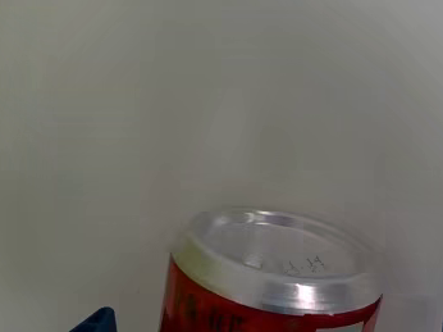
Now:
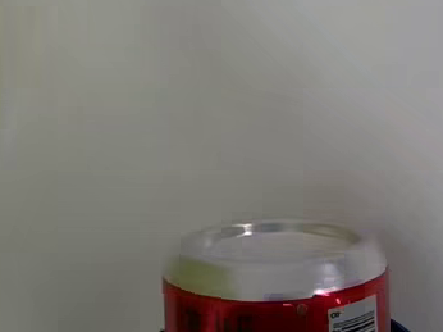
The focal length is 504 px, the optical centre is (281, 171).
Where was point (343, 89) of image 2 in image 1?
[343, 41]
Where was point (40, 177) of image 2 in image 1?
[42, 191]
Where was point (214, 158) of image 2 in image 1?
[216, 142]
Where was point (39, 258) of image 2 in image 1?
[60, 272]
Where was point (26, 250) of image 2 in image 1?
[46, 266]
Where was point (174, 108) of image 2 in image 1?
[163, 95]
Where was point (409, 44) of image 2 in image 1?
out of view
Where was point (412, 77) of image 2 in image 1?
[419, 14]
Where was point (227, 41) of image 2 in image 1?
[204, 11]
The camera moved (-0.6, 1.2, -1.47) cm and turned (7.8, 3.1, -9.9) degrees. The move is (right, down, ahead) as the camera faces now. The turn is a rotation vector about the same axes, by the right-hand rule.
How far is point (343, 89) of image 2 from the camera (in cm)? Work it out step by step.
In image 1: (343, 41)
Lens distortion: small
With the camera's turn undone = (343, 41) rotated by (-7.8, -3.1, 9.9) degrees = (329, 122)
Parallax in y = 122 − 89 = 33 px
Pixels from centre = 122 − 171 = -49 px
Depth = (focal length × move down − pixels from centre × move ahead) / parallax = (504 × 1.2 − (-49) × (-1.47)) / 33 = (604.8 − 72.03) / 33 = 532.77 / 33 = 16.1 cm
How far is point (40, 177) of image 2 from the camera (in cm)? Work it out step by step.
In image 1: (42, 191)
Lens distortion: small
With the camera's turn undone = (42, 191) rotated by (-7.8, -3.1, 9.9) degrees = (-1, 216)
Parallax in x = -1 − 40 = -41 px
Pixels from centre = -1 − 281 = -282 px
Depth = (focal length × move right − pixels from centre × move ahead) / parallax = (504 × (-0.6) − (-282) × (-1.47)) / (-41) = (-302.4 − 414.54) / (-41) = -716.94 / (-41) = 17.5 cm
